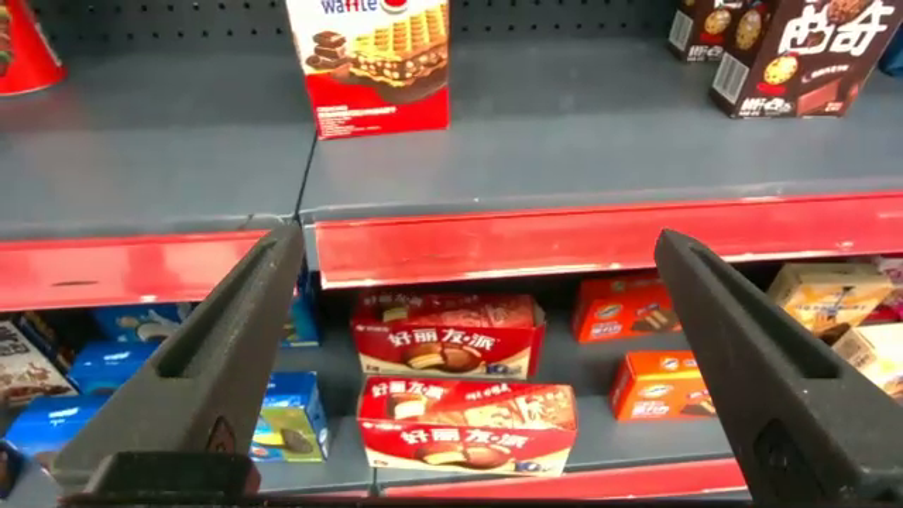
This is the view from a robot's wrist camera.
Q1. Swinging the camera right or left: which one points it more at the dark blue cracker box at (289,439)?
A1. left

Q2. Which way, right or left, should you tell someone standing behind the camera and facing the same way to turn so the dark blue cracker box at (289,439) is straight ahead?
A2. left

